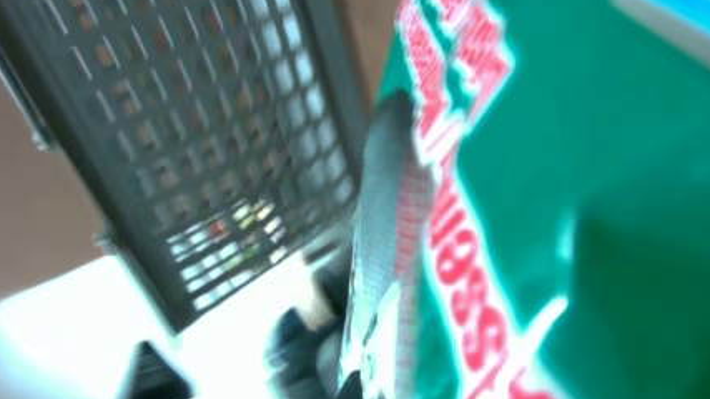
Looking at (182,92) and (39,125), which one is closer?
(39,125)

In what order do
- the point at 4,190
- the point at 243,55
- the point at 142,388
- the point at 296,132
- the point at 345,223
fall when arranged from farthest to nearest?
the point at 4,190 > the point at 345,223 > the point at 296,132 > the point at 243,55 > the point at 142,388

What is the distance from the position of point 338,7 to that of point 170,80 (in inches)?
6.74

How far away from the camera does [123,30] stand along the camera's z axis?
1.432 ft

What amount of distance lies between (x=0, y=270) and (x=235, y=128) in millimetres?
578

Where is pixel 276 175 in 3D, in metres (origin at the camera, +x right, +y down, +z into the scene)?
(-0.077, -0.024, 0.547)

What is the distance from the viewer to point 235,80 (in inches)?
19.53

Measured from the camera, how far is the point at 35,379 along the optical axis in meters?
0.938

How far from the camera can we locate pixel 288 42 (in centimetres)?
51.0

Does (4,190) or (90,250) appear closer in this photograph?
(4,190)

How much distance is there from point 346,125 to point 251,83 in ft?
0.365

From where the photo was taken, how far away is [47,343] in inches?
36.39

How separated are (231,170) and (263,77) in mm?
93

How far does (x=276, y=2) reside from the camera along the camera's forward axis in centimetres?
49.3

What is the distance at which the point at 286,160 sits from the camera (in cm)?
54.7

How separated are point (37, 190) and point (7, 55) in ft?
1.642

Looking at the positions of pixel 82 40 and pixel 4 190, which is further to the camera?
pixel 4 190

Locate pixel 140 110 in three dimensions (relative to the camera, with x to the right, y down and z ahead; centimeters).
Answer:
(-17.8, -7.4, 46.1)

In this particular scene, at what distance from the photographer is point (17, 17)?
398 millimetres

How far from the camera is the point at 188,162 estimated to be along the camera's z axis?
497mm

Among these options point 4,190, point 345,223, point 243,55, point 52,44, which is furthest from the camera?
point 4,190

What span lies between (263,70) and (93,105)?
5.76 inches

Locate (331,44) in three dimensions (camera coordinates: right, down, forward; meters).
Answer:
(-0.022, -0.154, 0.535)
